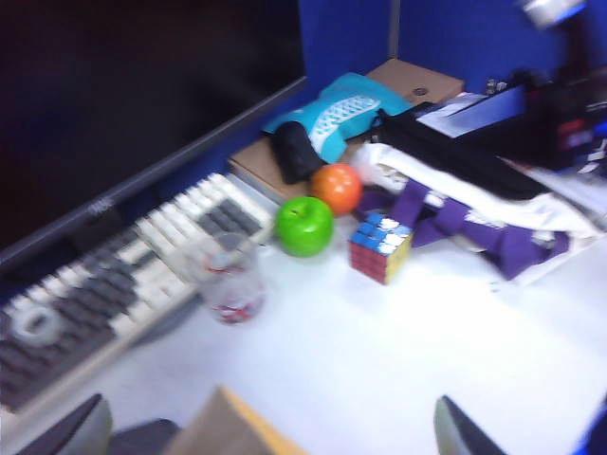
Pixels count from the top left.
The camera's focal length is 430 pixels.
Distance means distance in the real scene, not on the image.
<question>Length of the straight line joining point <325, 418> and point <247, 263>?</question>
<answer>Approx. 19 centimeters.</answer>
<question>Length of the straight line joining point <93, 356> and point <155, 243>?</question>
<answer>Approx. 15 centimeters.</answer>
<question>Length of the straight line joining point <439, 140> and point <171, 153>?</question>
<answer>Approx. 38 centimeters.</answer>
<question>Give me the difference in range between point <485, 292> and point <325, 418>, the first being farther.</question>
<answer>Approx. 9 centimeters.</answer>
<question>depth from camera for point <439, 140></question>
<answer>Approx. 63 centimeters.</answer>
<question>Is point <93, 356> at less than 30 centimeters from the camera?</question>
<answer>No.</answer>
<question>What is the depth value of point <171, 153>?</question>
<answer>Approx. 48 centimeters.</answer>
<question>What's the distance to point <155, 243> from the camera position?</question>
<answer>Approx. 57 centimeters.</answer>
